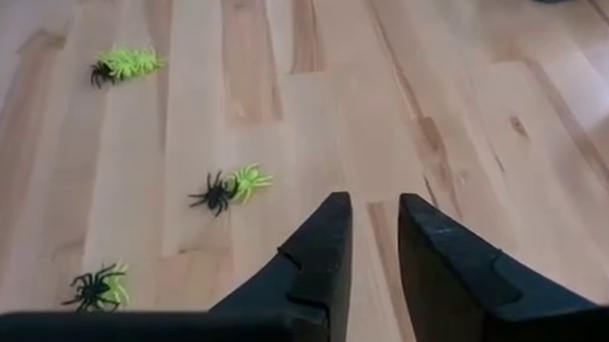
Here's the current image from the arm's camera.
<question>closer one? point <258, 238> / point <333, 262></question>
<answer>Going with point <333, 262>.</answer>
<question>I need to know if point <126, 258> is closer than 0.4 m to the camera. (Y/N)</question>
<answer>Y</answer>
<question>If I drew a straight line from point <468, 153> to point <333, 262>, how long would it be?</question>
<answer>Best guess: 0.270 m.</answer>
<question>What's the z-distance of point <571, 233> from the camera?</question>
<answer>The depth is 0.277 m.</answer>
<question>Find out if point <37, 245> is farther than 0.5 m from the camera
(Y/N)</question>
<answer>N</answer>
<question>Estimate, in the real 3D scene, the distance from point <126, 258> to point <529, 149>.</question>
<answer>The distance is about 0.279 m.</answer>
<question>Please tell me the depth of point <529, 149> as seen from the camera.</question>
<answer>Around 0.315 m.</answer>
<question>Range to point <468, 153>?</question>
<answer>I'd say 0.316 m.</answer>
